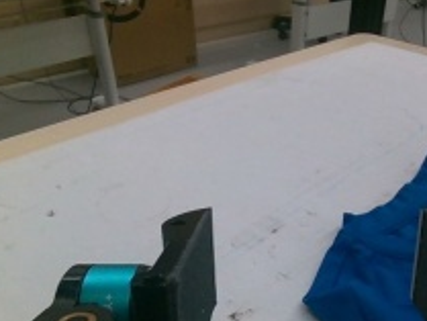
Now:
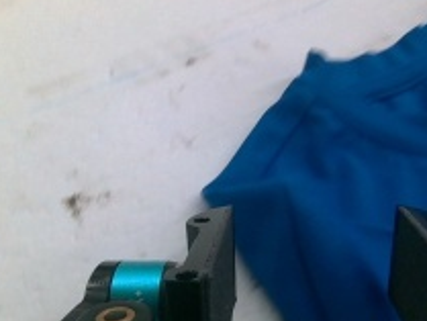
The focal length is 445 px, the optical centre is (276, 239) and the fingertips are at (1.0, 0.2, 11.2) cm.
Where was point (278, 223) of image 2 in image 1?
[350, 310]
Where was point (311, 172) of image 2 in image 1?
[360, 280]
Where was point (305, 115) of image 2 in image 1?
[350, 249]
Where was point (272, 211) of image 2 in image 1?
[346, 301]
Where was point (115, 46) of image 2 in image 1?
[230, 229]
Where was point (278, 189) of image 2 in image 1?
[346, 288]
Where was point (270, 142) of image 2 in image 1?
[333, 267]
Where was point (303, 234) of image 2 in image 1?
[365, 314]
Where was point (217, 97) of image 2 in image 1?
[295, 248]
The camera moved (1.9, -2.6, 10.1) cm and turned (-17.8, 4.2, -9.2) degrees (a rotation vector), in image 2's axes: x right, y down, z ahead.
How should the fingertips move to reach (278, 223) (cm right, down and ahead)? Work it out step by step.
Same point in image 1: (350, 310)
Lens distortion: small
With the camera's turn undone = (350, 310) rotated by (17.8, -4.2, 9.2) degrees = (315, 179)
Disparity in y = 179 - 223 = -44 px
Pixels from centre = 179 - 239 = -60 px
Depth = (focal length * move down - pixels from centre * move ahead) / disparity = (445 * (-2.6) - (-60) * 10.1) / (-44) = (-1157 - (-606)) / (-44) = -551 / (-44) = 12.5 cm
Right of the camera = (x - centre x) * depth / focal length = (278 - 276) * 12.5 / 445 = 0.1 cm
Down from the camera = (y - centre y) * depth / focal length = (223 - 239) * 12.5 / 445 = -0.4 cm
Offset = (right, down, depth) - fingertips = (0.1, -0.4, 12.5) - (1.0, 0.2, 11.2) = (-0.9, -0.6, 1.3) cm
Would the fingertips close on that exact spot? no
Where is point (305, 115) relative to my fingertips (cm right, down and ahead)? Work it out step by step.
Same point in image 1: (350, 249)
Lens distortion: small, but the parallax is too slight for a reliable depth
Depth by eye ~ 15.4 cm
Right of the camera = (x - centre x) * depth / focal length = (305 - 276) * 15.4 / 445 = 1.0 cm
Down from the camera = (y - centre y) * depth / focal length = (115 - 239) * 15.4 / 445 = -4.3 cm
Offset = (right, down, depth) - fingertips = (1.0, -4.3, 15.4) - (1.0, 0.2, 11.2) = (0.0, -4.5, 4.2) cm
Would the fingertips close on that exact spot? no
